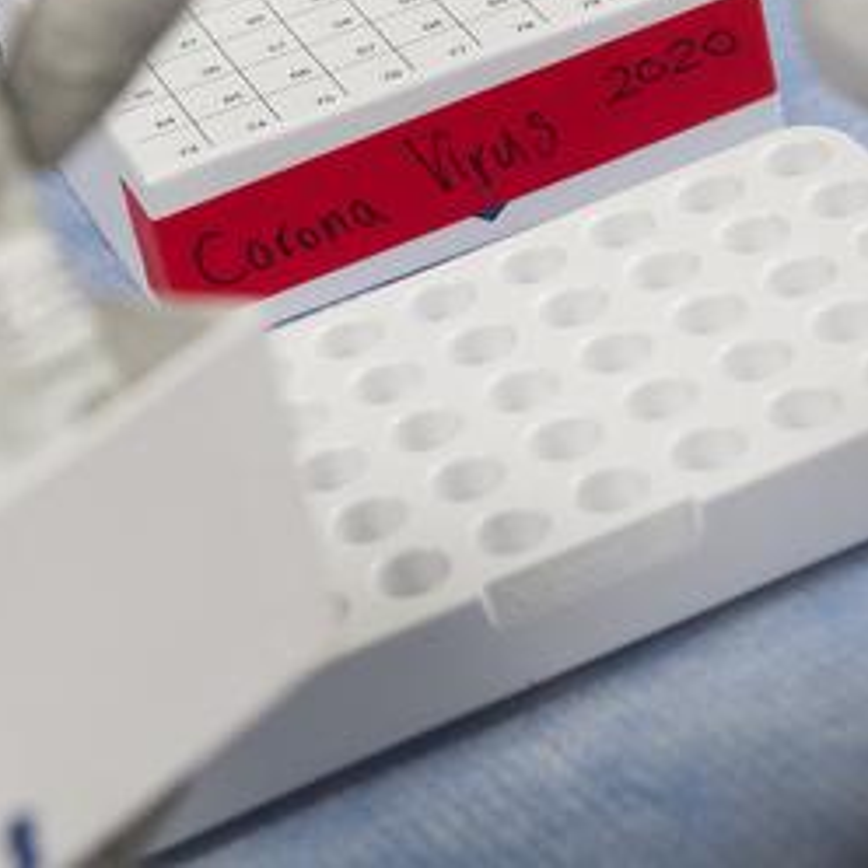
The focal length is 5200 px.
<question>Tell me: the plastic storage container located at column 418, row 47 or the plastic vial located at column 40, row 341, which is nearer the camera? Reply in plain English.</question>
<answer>The plastic vial is closer to the camera.</answer>
